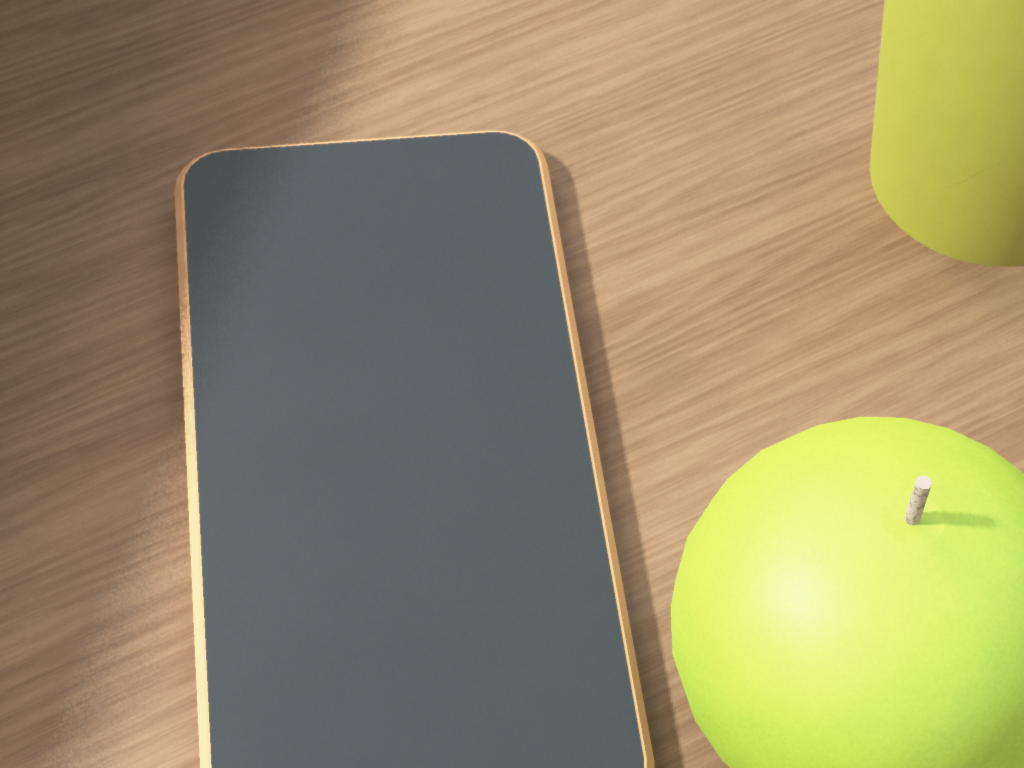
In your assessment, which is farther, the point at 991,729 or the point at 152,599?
the point at 152,599

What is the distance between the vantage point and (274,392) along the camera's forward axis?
425 mm

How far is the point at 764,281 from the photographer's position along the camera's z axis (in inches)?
17.94

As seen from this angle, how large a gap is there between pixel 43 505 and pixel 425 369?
0.077 meters

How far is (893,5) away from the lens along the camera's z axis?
1.402 ft

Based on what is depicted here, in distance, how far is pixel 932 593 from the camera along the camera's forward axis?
339 millimetres

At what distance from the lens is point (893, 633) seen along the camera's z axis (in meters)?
0.337

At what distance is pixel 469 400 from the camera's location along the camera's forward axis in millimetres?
425

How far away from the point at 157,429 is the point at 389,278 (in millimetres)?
55

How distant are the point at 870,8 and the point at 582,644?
18.6cm

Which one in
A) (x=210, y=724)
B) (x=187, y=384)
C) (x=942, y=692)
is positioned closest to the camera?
(x=942, y=692)

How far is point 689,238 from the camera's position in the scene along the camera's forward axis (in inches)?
18.19

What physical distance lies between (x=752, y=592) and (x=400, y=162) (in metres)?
0.152

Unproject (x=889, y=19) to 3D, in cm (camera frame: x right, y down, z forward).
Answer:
(7.4, -7.1, 43.2)

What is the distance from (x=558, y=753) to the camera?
38.1cm

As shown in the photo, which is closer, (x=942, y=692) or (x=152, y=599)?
(x=942, y=692)

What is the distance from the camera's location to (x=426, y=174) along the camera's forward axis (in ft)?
1.508

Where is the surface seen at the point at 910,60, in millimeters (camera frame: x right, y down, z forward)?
(77, -63, 427)

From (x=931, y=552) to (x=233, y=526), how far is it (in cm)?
13.3

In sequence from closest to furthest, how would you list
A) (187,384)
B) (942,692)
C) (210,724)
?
1. (942,692)
2. (210,724)
3. (187,384)

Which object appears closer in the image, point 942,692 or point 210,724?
point 942,692

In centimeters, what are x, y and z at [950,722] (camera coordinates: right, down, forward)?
(6.7, 5.2, 33.9)

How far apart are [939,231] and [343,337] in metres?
0.126
